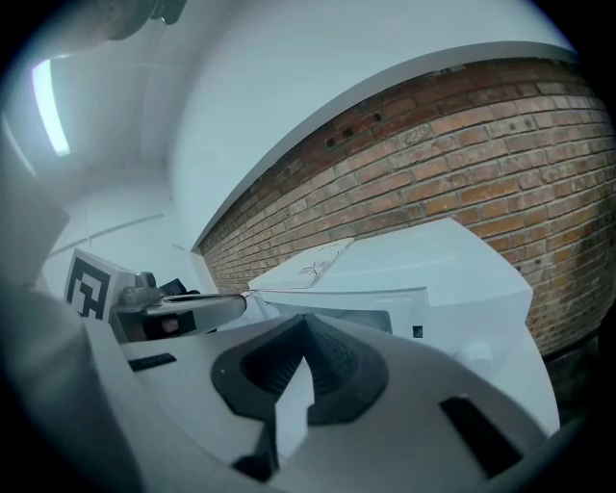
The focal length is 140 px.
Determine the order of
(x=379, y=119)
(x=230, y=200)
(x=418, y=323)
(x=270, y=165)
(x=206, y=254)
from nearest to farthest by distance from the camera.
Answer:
1. (x=418, y=323)
2. (x=379, y=119)
3. (x=270, y=165)
4. (x=230, y=200)
5. (x=206, y=254)

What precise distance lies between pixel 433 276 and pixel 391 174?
17.08 inches

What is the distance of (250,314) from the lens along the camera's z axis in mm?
311

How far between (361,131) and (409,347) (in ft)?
1.979

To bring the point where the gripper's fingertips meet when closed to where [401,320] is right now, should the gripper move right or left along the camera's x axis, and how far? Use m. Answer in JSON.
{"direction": "right", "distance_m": 0.116}

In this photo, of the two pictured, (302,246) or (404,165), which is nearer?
(404,165)

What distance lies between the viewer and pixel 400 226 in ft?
1.517

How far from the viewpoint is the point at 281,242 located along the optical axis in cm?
83.2

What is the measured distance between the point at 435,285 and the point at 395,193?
43.0cm

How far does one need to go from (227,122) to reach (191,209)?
111.5 centimetres

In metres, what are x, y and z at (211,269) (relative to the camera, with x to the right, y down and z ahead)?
(-1.466, 0.404, 1.943)

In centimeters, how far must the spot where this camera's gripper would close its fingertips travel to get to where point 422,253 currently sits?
18.6

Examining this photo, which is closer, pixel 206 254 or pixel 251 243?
pixel 251 243

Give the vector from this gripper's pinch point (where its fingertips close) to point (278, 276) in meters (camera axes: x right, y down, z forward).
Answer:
(-0.056, 0.019, 0.190)

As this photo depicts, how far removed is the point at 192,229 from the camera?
1457 mm

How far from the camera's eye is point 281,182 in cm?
69.9

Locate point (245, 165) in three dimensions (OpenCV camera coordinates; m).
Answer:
(-0.292, -0.361, 0.604)

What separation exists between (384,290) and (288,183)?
0.660m

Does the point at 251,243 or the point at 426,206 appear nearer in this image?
the point at 426,206

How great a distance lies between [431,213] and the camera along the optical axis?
1.284ft

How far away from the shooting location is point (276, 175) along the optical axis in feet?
2.306

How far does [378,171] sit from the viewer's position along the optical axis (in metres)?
0.450

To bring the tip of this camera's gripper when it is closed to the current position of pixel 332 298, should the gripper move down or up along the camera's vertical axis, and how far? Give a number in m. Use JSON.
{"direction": "down", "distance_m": 0.025}

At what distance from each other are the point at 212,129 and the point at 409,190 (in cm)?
113.2

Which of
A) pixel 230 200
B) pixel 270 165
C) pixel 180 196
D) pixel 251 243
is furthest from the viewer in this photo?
pixel 180 196

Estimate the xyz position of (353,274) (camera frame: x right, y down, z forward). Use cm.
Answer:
(6.7, 4.8, 20.9)
